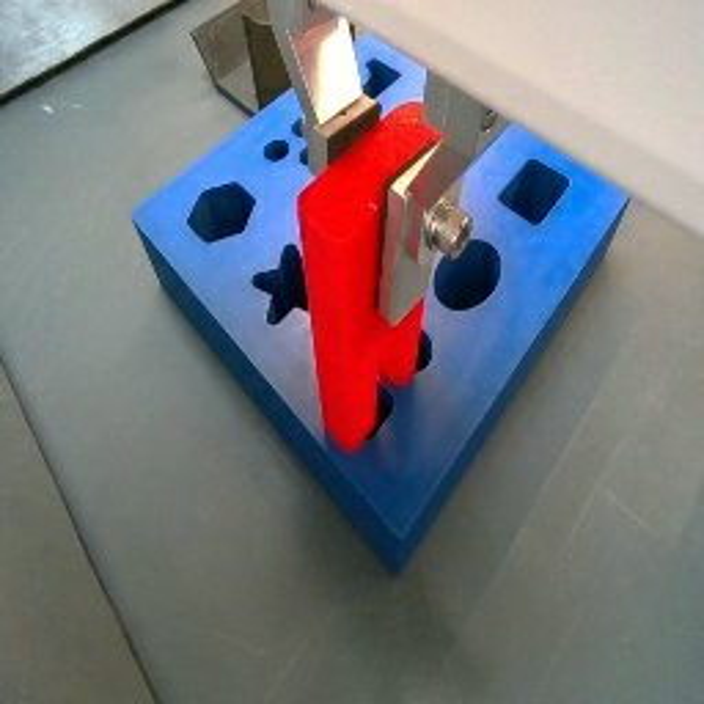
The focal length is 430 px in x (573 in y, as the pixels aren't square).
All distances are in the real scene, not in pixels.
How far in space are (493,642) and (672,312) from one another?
205mm

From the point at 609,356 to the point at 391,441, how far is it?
0.536ft

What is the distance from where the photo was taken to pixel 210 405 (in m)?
0.269

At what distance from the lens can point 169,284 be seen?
29.3cm

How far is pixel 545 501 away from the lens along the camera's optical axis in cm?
23.1

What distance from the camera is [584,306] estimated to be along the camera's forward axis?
286 millimetres

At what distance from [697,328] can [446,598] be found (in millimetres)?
213

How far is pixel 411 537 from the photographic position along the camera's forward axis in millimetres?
195

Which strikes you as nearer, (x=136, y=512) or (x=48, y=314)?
(x=136, y=512)

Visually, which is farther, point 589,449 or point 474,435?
point 589,449

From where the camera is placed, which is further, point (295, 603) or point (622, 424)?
point (622, 424)

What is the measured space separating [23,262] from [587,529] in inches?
16.32

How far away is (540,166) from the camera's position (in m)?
0.278

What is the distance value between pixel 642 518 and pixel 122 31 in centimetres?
59.4

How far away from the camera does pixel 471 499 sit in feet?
0.768

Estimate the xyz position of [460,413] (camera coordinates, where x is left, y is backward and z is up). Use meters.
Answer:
(-0.055, -0.202, -0.021)

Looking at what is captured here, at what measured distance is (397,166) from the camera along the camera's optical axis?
4.91 inches

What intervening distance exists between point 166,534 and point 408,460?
0.455ft

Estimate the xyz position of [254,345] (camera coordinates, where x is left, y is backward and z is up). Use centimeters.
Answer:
(4.7, -22.6, 0.4)

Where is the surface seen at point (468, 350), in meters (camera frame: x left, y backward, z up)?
(-0.063, -0.217, 0.002)

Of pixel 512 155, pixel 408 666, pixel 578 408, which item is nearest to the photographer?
pixel 408 666

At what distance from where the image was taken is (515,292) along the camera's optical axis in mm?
231

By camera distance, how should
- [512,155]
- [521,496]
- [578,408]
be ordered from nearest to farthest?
[521,496]
[578,408]
[512,155]
